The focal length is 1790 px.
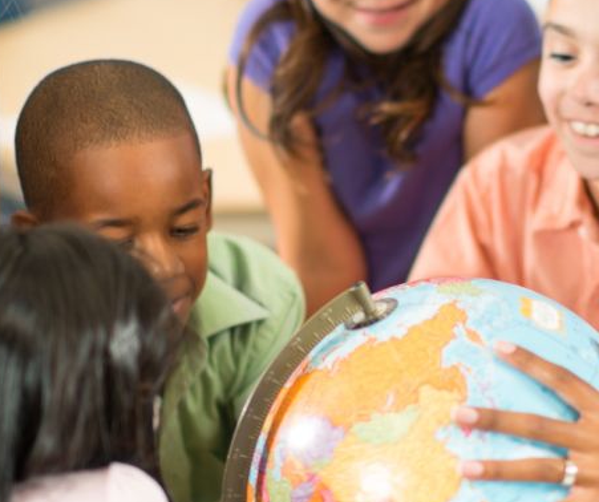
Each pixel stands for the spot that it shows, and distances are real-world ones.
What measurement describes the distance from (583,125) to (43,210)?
747 mm

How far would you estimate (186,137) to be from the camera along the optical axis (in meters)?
2.30

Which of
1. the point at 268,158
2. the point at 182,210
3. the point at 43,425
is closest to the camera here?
the point at 43,425

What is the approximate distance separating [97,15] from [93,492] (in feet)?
11.0

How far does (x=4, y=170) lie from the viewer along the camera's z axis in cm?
376

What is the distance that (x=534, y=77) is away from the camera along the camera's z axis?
10.3ft

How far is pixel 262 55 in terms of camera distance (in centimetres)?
325

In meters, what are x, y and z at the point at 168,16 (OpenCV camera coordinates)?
(-0.35, -0.63, 4.85)

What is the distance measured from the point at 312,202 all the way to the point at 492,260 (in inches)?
24.3

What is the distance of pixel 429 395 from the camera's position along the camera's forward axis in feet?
5.36

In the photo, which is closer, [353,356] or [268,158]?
[353,356]

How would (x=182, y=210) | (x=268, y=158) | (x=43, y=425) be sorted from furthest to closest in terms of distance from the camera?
(x=268, y=158), (x=182, y=210), (x=43, y=425)

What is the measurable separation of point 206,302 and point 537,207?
559 mm

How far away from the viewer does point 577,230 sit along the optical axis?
8.58ft

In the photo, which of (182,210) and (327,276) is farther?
(327,276)

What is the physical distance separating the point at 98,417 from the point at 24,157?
815mm

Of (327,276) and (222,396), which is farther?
(327,276)

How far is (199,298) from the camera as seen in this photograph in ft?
7.91

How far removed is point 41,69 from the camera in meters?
4.20

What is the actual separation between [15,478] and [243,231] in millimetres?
2052

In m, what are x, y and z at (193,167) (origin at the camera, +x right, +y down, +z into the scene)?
(-0.14, -0.11, 2.29)

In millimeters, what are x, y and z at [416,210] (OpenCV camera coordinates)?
(215, -75, 3289)

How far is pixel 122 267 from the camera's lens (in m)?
1.61
